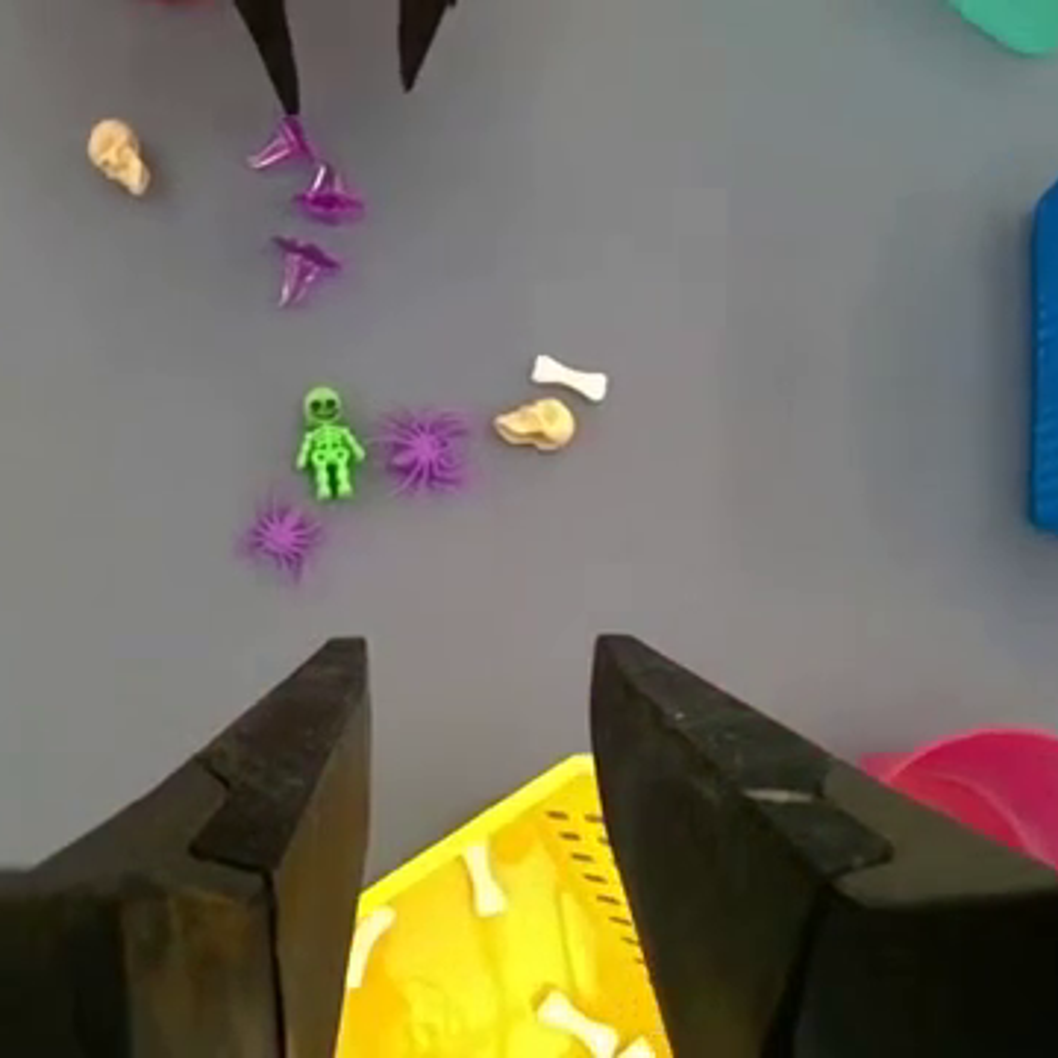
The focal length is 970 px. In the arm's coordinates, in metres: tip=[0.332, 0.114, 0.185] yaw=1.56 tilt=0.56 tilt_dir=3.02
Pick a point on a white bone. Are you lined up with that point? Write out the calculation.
White bone: at (568, 374)
Where the gripper would land: (391, 705)
Error right in the picture ≈ 0.058 m
Error up in the picture ≈ 0.107 m
Picture right, in the arm's axes = (cos(yaw), sin(yaw)) = (cos(1.56), sin(1.56)) = (0.011, 1.000)
Picture up, in the arm's axes = (-sin(yaw), cos(yaw)) = (-1.000, 0.011)
Move = error right · picture right + error up · picture up = 0.058 · (0.011, 1.000) + 0.107 · (-1.000, 0.011) = (-0.106, 0.059) m
Target = tip + move = (0.332, 0.114) + (-0.106, 0.059) = (0.226, 0.173) m
Length of the move = √((-0.106)² + 0.059²) = 0.121 m
Lined up (within 0.02 m)? 0.121 ≥ 0.02, so no
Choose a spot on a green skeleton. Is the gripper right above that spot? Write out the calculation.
Green skeleton: at (324, 442)
Where the gripper would land: (391, 705)
Error right in the picture ≈ -0.022 m
Error up in the picture ≈ 0.079 m
Picture right, in the arm's axes = (cos(yaw), sin(yaw)) = (cos(1.56), sin(1.56)) = (0.011, 1.000)
Picture up, in the arm's axes = (-sin(yaw), cos(yaw)) = (-1.000, 0.011)
Move = error right · picture right + error up · picture up = -0.022 · (0.011, 1.000) + 0.079 · (-1.000, 0.011) = (-0.079, -0.021) m
Target = tip + move = (0.332, 0.114) + (-0.079, -0.021) = (0.253, 0.093) m
Length of the move = √((-0.079)² + (-0.021)²) = 0.082 m
Lined up (within 0.02 m)? 0.082 ≥ 0.02, so no
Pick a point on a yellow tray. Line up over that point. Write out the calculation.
Yellow tray: at (483, 880)
Where the gripper would land: (391, 705)
Error right in the picture ≈ 0.029 m
Error up in the picture ≈ -0.052 m
Picture right, in the arm's axes = (cos(yaw), sin(yaw)) = (cos(1.56), sin(1.56)) = (0.011, 1.000)
Picture up, in the arm's axes = (-sin(yaw), cos(yaw)) = (-1.000, 0.011)
Move = error right · picture right + error up · picture up = 0.029 · (0.011, 1.000) + (-0.052) · (-1.000, 0.011) = (0.052, 0.028) m
Target = tip + move = (0.332, 0.114) + (0.052, 0.028) = (0.384, 0.142) m
Length of the move = √(0.052² + 0.028²) = 0.059 m
Lined up before the move (within 0.02 m)? 0.059 ≥ 0.02, so no
